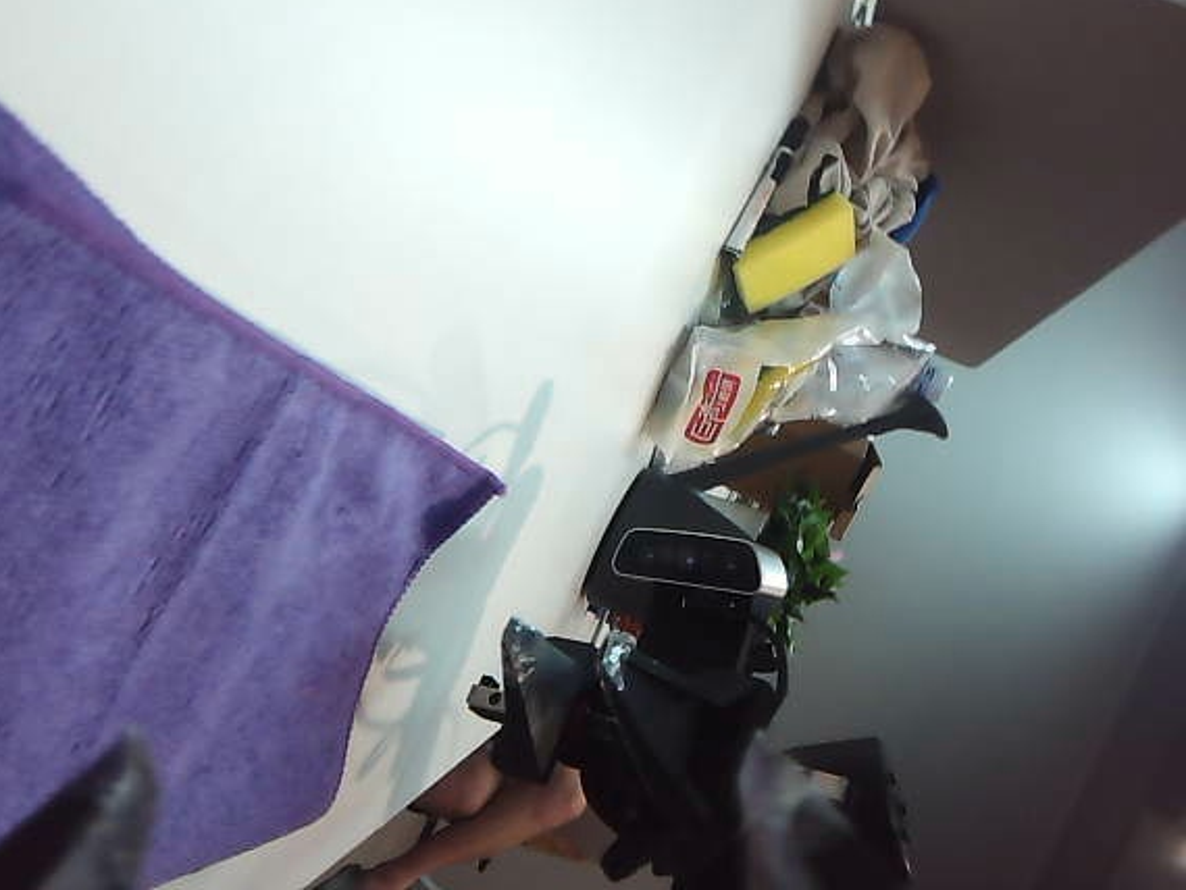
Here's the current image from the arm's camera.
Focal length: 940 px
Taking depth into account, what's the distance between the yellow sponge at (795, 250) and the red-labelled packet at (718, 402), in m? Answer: 0.143
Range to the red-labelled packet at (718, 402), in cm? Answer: 77.9
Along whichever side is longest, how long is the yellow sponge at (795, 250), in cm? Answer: 10.9
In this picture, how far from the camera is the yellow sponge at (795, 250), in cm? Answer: 78.8
